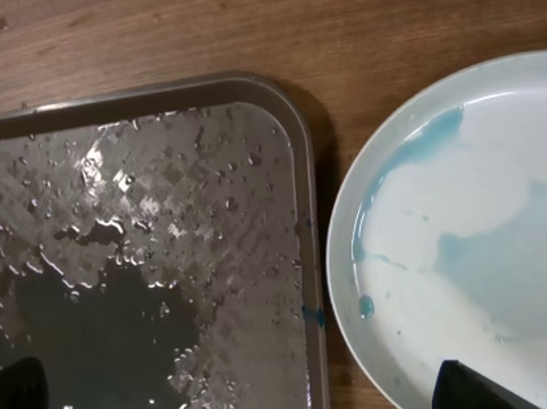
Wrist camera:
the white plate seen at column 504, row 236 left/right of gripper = right
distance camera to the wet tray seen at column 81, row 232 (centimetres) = 29.3
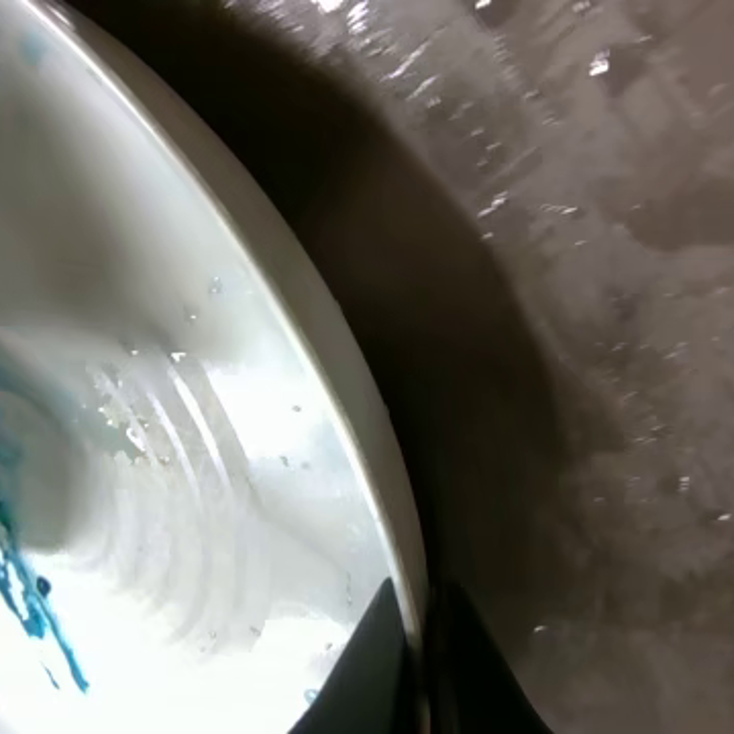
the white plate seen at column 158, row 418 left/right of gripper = left
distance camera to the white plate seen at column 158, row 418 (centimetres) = 11.1
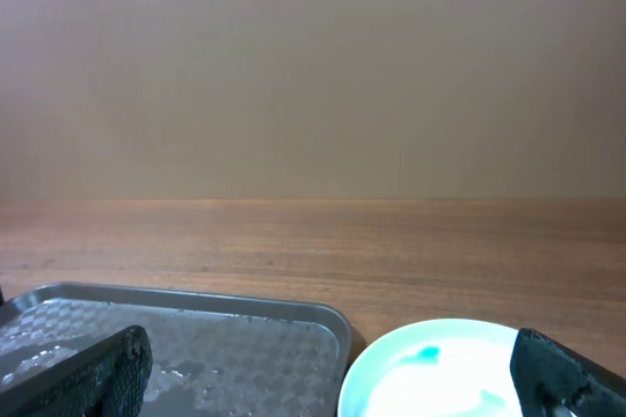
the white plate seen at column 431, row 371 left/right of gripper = right
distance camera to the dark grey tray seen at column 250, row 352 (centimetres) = 34.3
